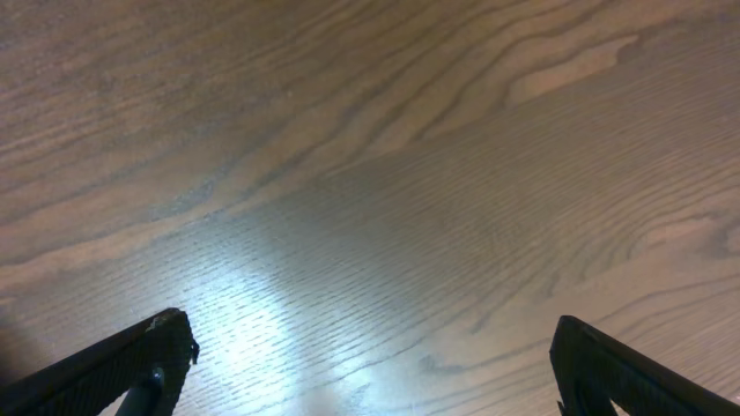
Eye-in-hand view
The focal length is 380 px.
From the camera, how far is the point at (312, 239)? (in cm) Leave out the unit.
27.4
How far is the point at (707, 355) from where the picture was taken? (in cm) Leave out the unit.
40.1
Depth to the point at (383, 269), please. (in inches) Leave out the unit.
11.6
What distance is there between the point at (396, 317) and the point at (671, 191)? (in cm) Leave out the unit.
27.7
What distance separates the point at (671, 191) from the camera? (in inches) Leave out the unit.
13.3
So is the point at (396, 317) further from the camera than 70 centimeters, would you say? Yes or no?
No.
